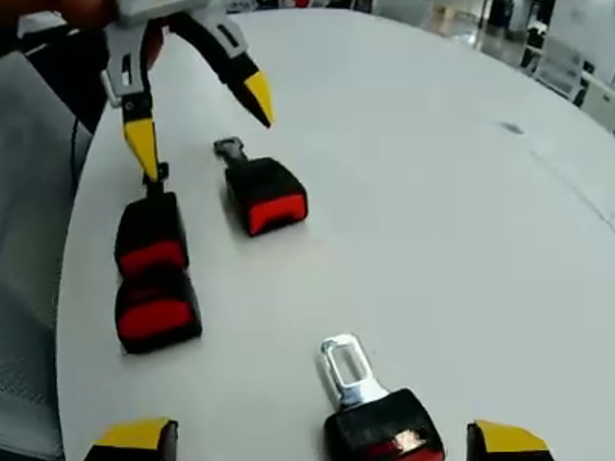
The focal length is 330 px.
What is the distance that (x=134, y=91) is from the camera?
0.21 meters

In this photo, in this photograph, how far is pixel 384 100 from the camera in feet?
1.50

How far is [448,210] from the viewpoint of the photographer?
0.28 metres

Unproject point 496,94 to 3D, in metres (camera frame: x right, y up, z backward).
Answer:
(0.396, 0.303, -0.566)

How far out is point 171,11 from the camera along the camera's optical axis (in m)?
0.19

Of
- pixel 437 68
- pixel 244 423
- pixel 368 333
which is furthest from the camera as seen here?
pixel 437 68

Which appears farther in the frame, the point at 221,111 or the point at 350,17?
the point at 350,17

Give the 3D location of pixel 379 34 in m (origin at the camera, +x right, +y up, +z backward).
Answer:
(0.232, 0.654, -0.914)

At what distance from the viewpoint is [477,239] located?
9.96 inches

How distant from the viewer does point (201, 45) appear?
22.9 centimetres

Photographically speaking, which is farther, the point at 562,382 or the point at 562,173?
the point at 562,173

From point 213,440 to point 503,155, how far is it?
1.436ft

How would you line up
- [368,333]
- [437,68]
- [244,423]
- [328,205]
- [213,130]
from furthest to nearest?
[437,68] > [213,130] > [328,205] > [368,333] > [244,423]

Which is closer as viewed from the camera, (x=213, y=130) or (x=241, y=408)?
(x=241, y=408)

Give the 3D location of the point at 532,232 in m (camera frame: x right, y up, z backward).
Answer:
(0.221, 0.005, -0.264)

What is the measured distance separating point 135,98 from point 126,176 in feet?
0.41

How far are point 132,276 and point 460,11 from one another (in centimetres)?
513.3

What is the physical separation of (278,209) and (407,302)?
0.374 ft

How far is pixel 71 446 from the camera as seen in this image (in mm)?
124

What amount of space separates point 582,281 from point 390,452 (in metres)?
0.25

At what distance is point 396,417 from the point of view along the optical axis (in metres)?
0.13

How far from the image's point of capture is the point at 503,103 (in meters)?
0.53

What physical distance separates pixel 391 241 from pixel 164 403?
19.7 centimetres
